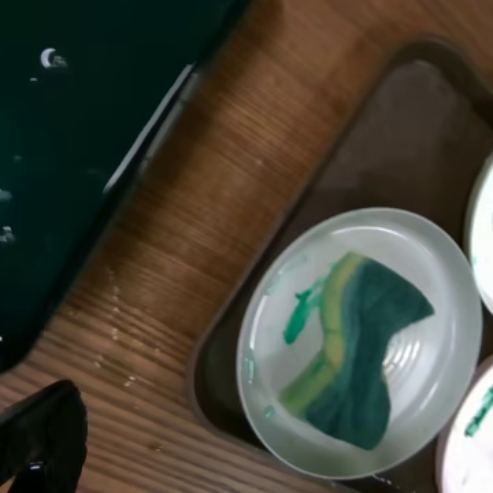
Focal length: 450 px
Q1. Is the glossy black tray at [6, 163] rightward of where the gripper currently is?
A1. No.

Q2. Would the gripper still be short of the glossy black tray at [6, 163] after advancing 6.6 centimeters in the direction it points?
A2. Yes.

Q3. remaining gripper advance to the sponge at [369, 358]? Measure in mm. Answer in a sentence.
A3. Measured along the approach axis, the fingertips are short of the sponge at [369, 358] by 171 millimeters.

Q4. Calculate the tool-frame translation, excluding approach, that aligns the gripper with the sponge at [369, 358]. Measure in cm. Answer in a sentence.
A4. The in-plane displacement from the gripper axis to the sponge at [369, 358] amounts to 4 centimeters right and 13 centimeters down.

